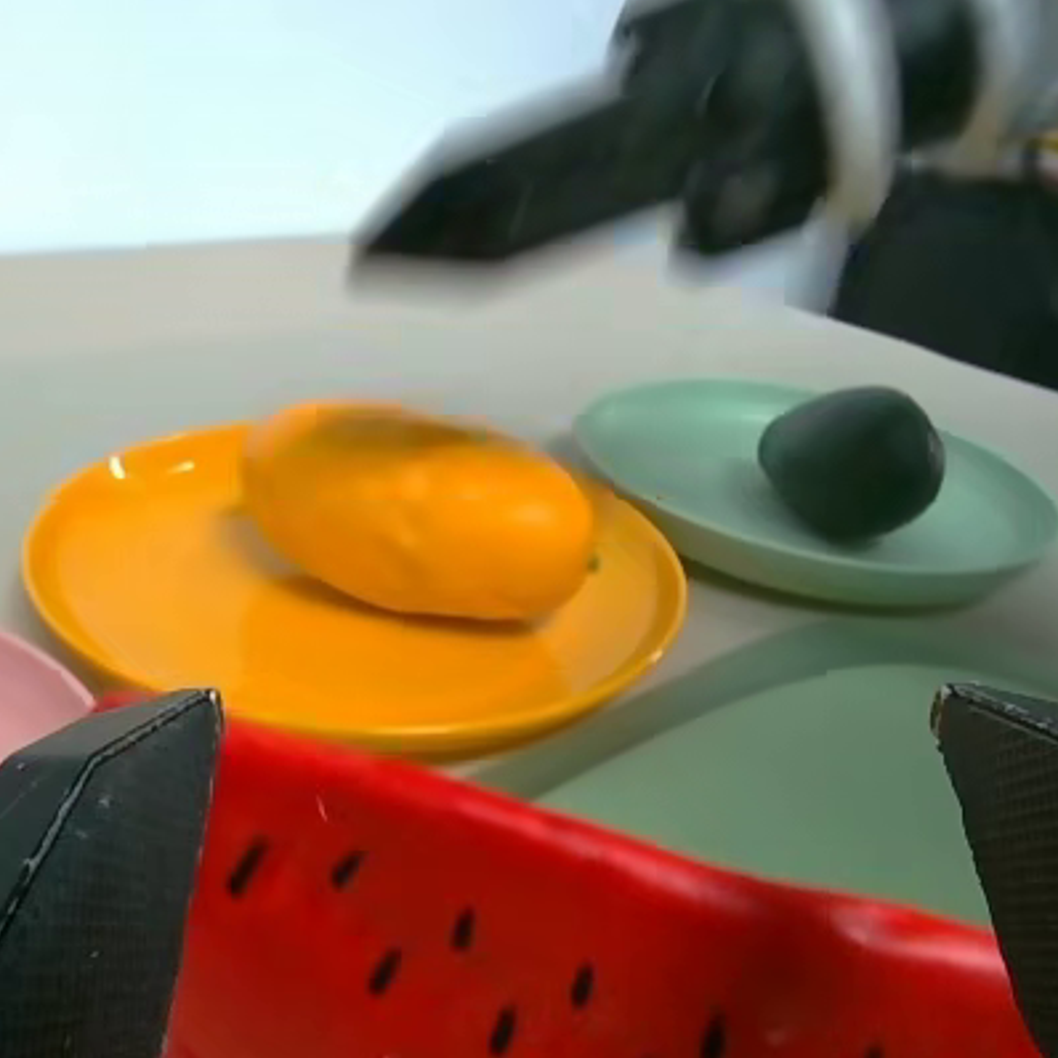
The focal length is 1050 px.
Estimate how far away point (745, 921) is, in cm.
11.5
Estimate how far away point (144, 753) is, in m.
0.083
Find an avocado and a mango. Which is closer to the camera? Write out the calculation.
Avocado: pixel (851, 463), depth ≈ 36.9 cm
Mango: pixel (416, 506), depth ≈ 28.1 cm
Depths: 28.1 < 36.9
Closer: mango
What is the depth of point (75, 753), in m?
0.077
